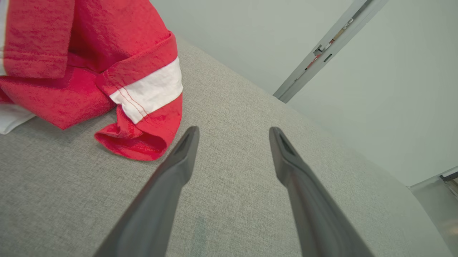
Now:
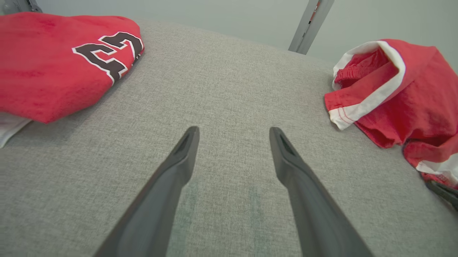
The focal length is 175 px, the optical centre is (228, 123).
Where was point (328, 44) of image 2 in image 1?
[309, 100]
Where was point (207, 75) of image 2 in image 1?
[203, 110]
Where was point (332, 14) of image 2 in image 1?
[318, 77]
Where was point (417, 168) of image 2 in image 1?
hidden
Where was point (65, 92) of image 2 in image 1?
[84, 103]
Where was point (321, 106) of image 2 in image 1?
hidden
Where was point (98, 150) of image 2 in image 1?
[96, 159]
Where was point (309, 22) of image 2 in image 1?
[299, 77]
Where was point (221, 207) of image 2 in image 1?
[187, 233]
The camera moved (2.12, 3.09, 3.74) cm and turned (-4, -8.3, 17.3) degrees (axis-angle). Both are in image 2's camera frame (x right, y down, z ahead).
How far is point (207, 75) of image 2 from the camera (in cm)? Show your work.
In image 1: (203, 110)
Lens distortion: small
With the camera's turn undone = (203, 110) rotated by (4, 8.3, -17.3) degrees = (224, 102)
Shift in y = 102 - 75 = 27 px
Pixels from centre = 102 - 123 = -21 px
Depth = (focal length * move down - pixels from centre * move ahead) / shift = (175 * 3.09 - (-21) * 3.74) / 27 = (540.75 - (-78.54)) / 27 = 619.29 / 27 = 22.9 cm
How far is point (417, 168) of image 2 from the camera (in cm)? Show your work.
In image 1: hidden, so can't triangulate
Depth ≈ 18.8 cm
